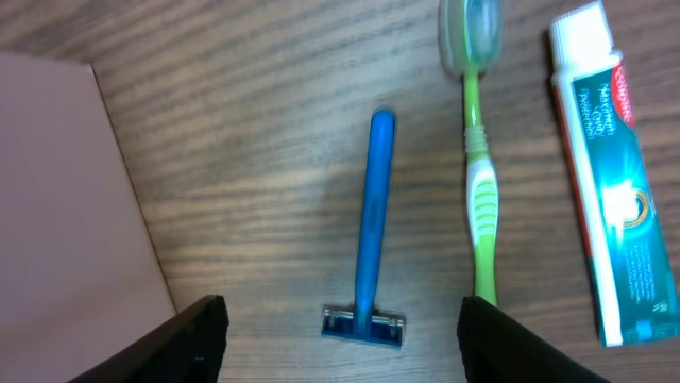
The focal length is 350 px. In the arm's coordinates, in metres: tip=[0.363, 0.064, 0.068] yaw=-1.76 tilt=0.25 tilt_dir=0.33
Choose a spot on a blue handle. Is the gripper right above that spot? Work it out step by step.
Blue handle: at (376, 184)
Going straight down, the gripper lands at: (356, 232)
Gap right in the picture ≈ 0.009 m
Gap up in the picture ≈ 0.024 m
Picture right, in the arm's axes = (cos(yaw), sin(yaw)) = (cos(-1.76), sin(-1.76)) = (-0.188, -0.982)
Picture up, in the arm's axes = (-sin(yaw), cos(yaw)) = (0.982, -0.188)
Move = gap right × picture right + gap up × picture up = 0.009 × (-0.188, -0.982) + 0.024 × (0.982, -0.188) = (0.022, -0.013) m
Target = tip + move = (0.363, 0.064) + (0.022, -0.013) = (0.385, 0.051) m
Length of the move = √(0.022² + (-0.013)²) = 0.026 m
Lined up (within 0.02 m)? 0.026 ≥ 0.02, so no
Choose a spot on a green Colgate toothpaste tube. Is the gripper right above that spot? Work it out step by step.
Green Colgate toothpaste tube: at (622, 230)
Going straight down, the gripper lands at: (356, 232)
Gap right in the picture ≈ 0.107 m
Gap up in the picture ≈ 0.010 m
Picture right, in the arm's axes = (cos(yaw), sin(yaw)) = (cos(-1.76), sin(-1.76)) = (-0.188, -0.982)
Picture up, in the arm's axes = (-sin(yaw), cos(yaw)) = (0.982, -0.188)
Move = gap right × picture right + gap up × picture up = 0.107 × (-0.188, -0.982) + 0.010 × (0.982, -0.188) = (-0.010, -0.107) m
Target = tip + move = (0.363, 0.064) + (-0.010, -0.107) = (0.353, -0.043) m
Length of the move = √((-0.010)² + (-0.107)²) = 0.107 m
Lined up (within 0.02 m)? 0.107 ≥ 0.02, so no
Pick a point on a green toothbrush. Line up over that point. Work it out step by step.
Green toothbrush: at (471, 20)
Going straight down, the gripper lands at: (356, 232)
Gap right in the picture ≈ 0.042 m
Gap up in the picture ≈ 0.088 m
Picture right, in the arm's axes = (cos(yaw), sin(yaw)) = (cos(-1.76), sin(-1.76)) = (-0.188, -0.982)
Picture up, in the arm's axes = (-sin(yaw), cos(yaw)) = (0.982, -0.188)
Move = gap right × picture right + gap up × picture up = 0.042 × (-0.188, -0.982) + 0.088 × (0.982, -0.188) = (0.079, -0.058) m
Target = tip + move = (0.363, 0.064) + (0.079, -0.058) = (0.442, 0.006) m
Length of the move = √(0.079² + (-0.058)²) = 0.098 m
Already lined up (within 0.02 m)? 0.098 ≥ 0.02, so no
